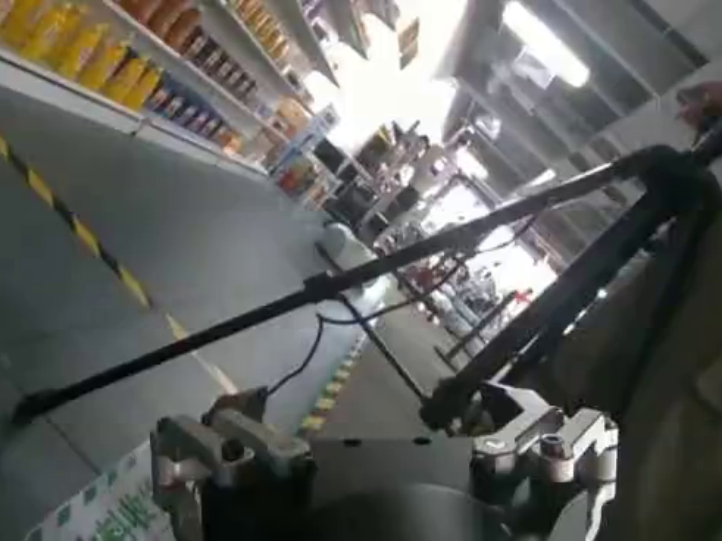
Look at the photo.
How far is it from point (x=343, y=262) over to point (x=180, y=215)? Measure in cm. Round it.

215

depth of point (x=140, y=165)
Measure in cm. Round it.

218

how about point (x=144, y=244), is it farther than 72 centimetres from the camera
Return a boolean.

true

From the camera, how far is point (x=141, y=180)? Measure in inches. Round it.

80

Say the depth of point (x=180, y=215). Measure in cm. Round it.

208

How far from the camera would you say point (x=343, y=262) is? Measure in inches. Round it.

163

